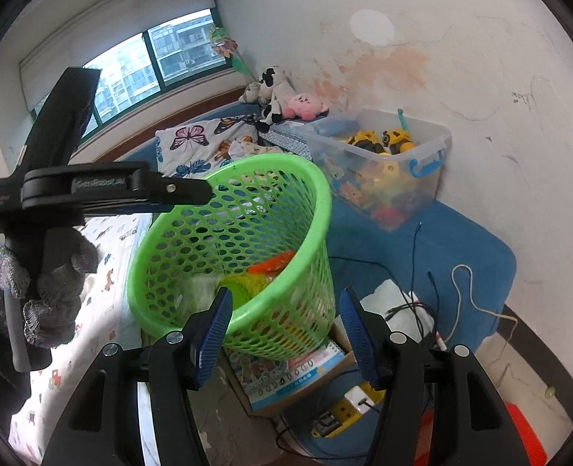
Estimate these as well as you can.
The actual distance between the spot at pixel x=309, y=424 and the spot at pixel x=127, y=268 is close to 413 millimetres.
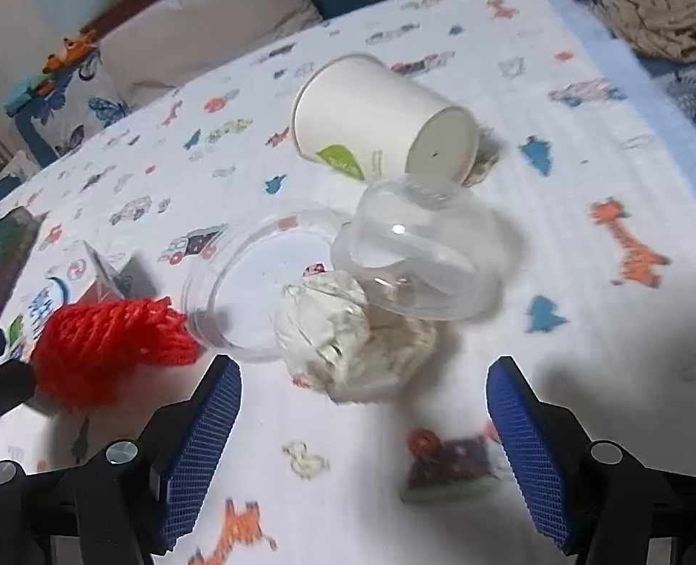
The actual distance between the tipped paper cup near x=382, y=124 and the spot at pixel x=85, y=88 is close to 1340 millimetres.
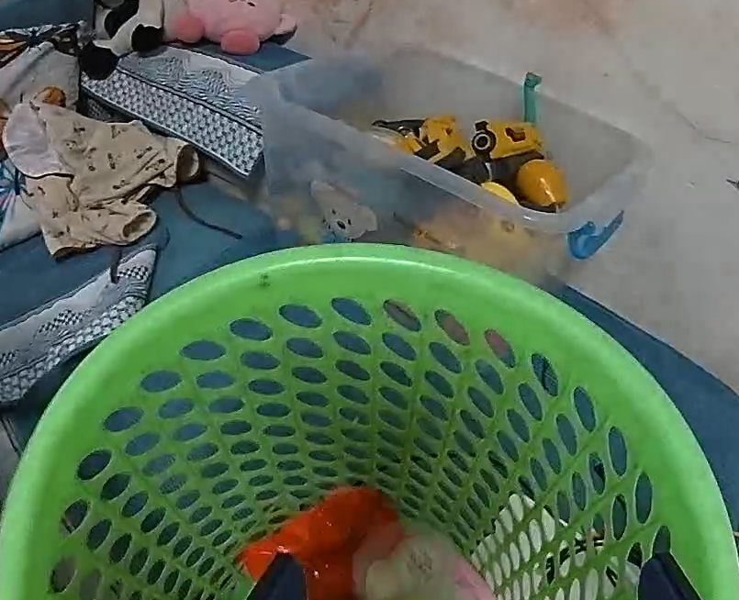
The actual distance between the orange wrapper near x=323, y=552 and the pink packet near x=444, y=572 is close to 80 millimetres.
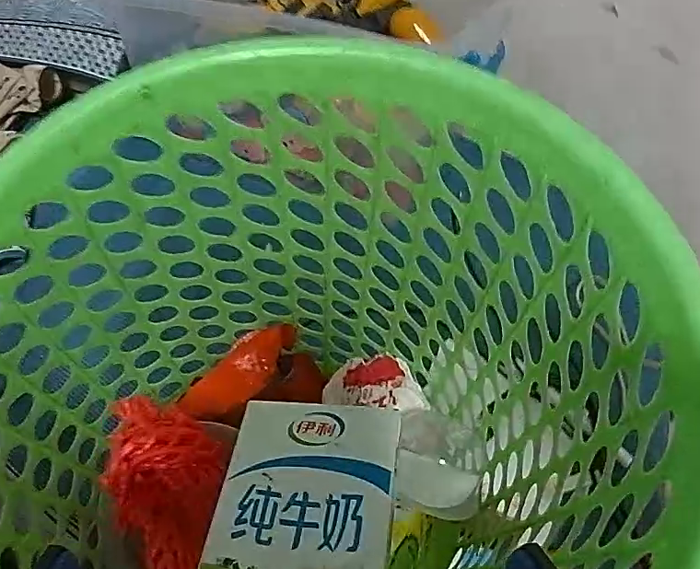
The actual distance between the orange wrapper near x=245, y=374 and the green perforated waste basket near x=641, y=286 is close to 226 millimetres.
